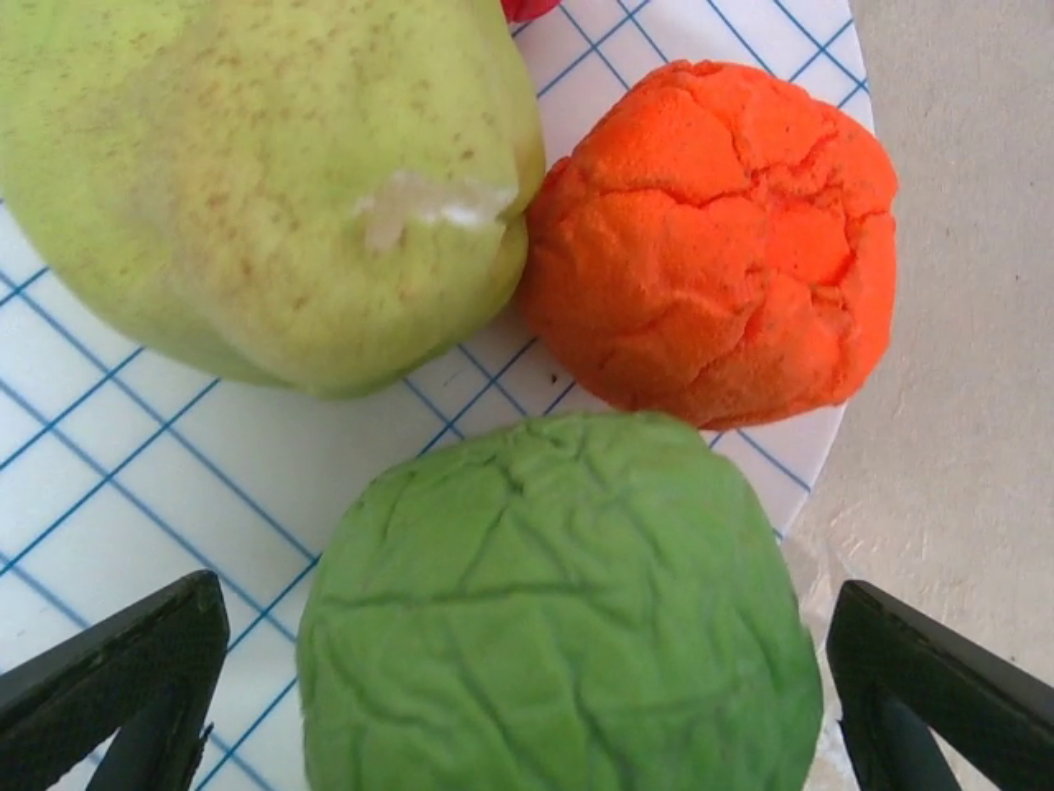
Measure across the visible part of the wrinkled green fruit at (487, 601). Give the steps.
Actual size ≈ 6.0 cm
Edges: (308, 601), (796, 601)
Apparent size = 796 - 308 = 488 px
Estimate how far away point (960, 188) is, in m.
0.176
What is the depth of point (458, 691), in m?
0.066
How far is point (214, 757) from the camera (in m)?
0.110
